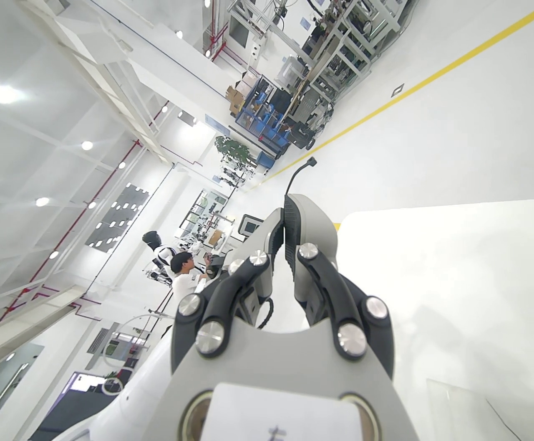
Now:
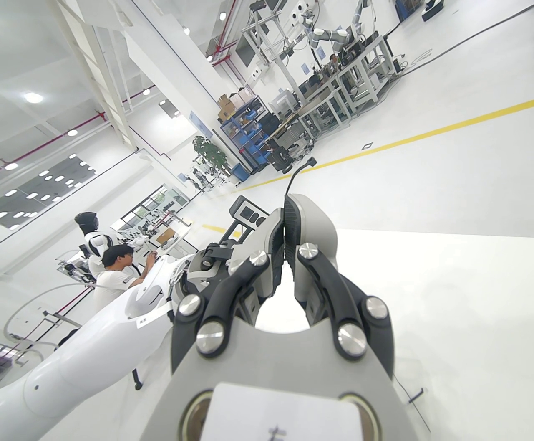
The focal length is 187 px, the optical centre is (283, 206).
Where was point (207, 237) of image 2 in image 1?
hidden
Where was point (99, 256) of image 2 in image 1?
[168, 265]
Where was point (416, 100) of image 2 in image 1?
[452, 10]
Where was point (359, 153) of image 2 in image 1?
[388, 102]
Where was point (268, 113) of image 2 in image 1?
[276, 90]
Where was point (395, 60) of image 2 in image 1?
out of view
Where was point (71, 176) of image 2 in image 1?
[133, 202]
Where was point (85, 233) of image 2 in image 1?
[153, 249]
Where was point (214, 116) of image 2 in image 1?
[226, 112]
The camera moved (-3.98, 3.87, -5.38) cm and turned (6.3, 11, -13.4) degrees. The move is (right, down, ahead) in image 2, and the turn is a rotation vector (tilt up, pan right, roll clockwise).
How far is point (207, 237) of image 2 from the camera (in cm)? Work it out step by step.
Match in image 1: hidden, so can't triangulate
Depth ≈ 382.1 cm
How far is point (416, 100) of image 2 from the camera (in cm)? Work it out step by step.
Match in image 1: (452, 10)
Lens distortion: small
Without the rotation = (452, 10) rotated by (-6.3, -11, 13.4) degrees = (414, 102)
Disparity in x = 414 - 416 = -2 px, too small to triangulate
Depth ≈ 246.0 cm
